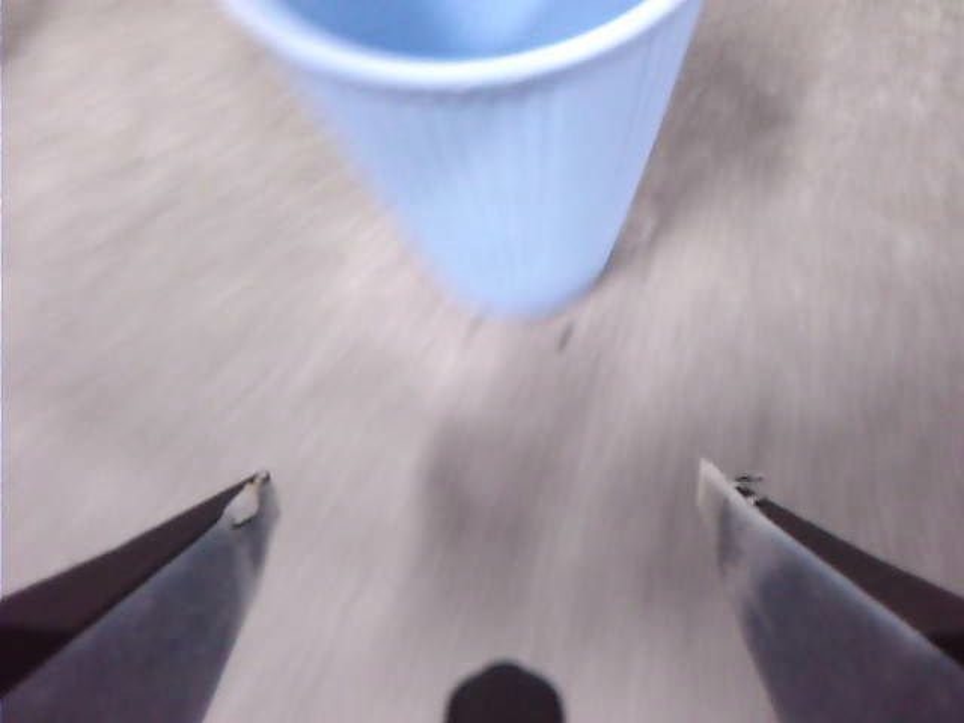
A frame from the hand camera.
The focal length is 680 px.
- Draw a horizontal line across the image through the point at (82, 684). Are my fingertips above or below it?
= above
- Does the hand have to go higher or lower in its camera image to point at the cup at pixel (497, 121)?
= up
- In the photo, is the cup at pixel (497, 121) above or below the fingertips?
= above
